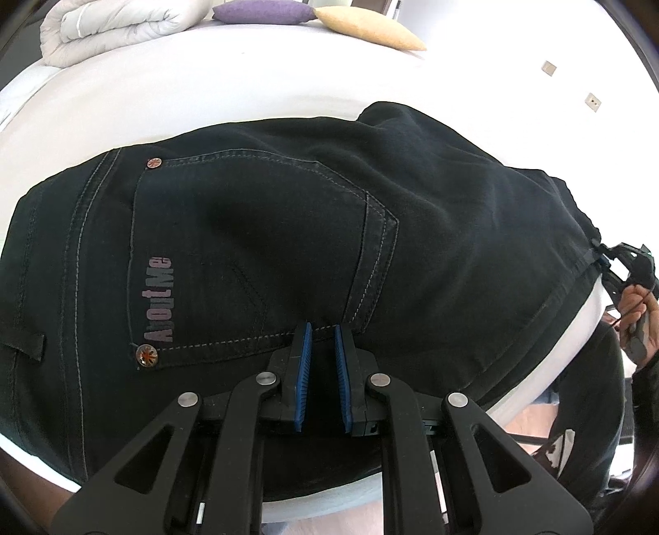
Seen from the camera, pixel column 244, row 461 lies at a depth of 46mm.
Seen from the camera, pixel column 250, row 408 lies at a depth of 67mm.
